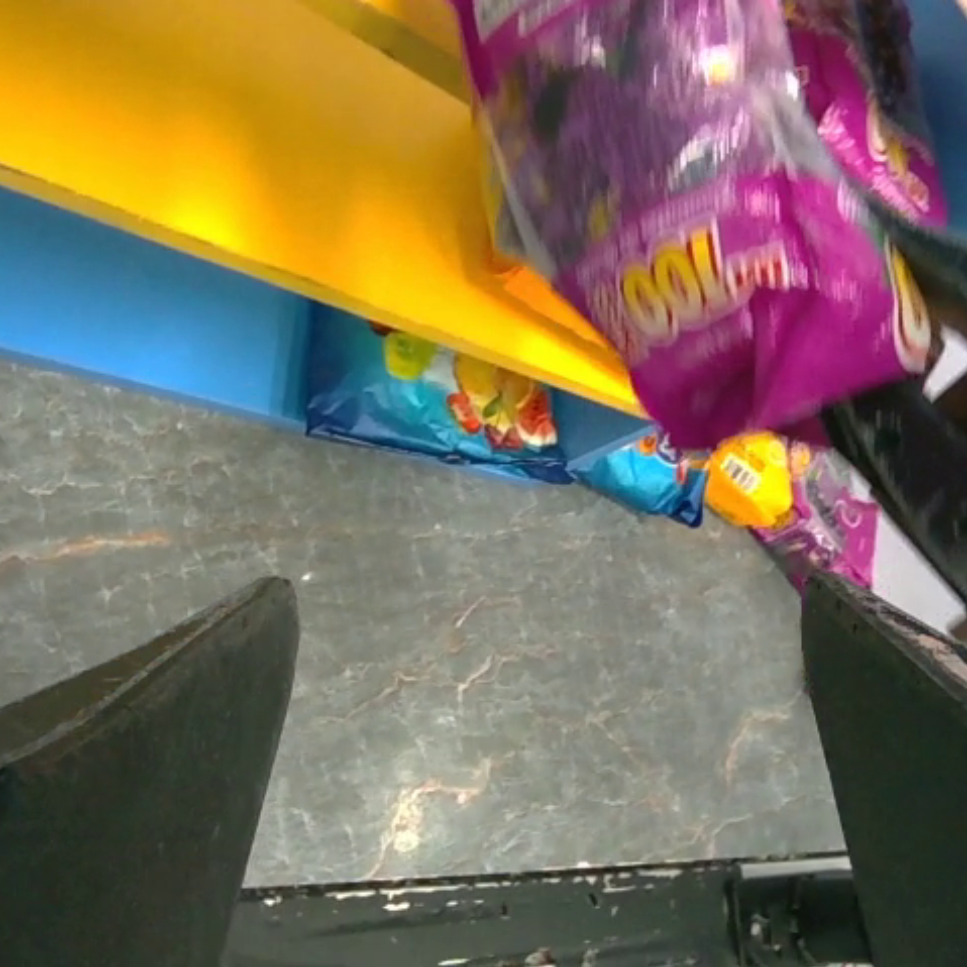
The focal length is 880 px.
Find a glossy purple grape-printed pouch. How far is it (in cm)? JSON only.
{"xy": [701, 233], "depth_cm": 17.4}
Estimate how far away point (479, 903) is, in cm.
50.6
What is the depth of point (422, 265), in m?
0.425
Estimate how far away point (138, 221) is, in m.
0.331
